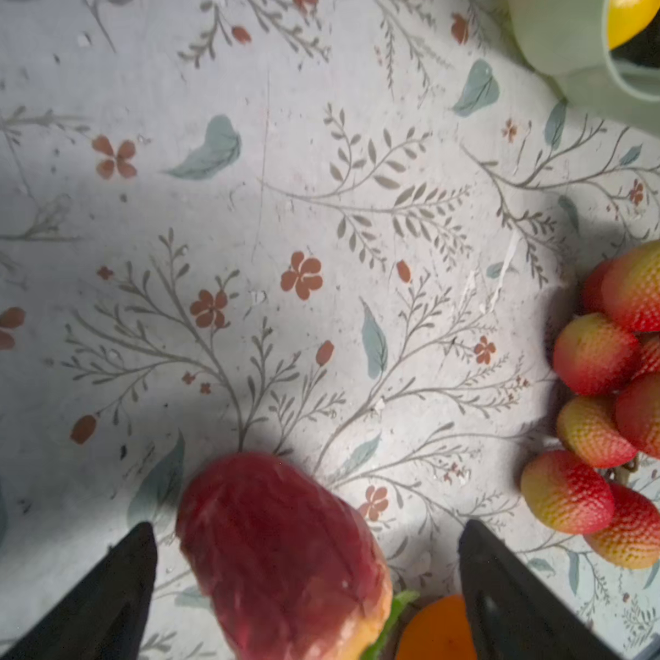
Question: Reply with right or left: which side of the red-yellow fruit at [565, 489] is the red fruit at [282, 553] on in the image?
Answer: left

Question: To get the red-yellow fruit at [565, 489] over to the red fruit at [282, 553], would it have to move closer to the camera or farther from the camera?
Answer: closer

